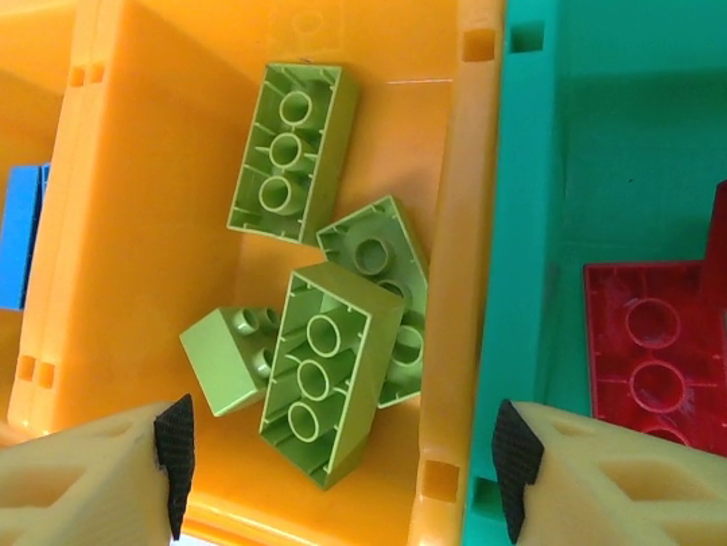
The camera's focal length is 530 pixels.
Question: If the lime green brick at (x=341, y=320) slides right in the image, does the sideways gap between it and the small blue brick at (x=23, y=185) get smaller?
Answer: No

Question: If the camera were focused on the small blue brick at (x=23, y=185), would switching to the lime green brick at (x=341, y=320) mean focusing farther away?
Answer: No

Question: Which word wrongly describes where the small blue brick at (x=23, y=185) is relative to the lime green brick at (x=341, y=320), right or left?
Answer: Right

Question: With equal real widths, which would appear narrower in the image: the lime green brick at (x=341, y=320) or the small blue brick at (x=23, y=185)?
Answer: The small blue brick

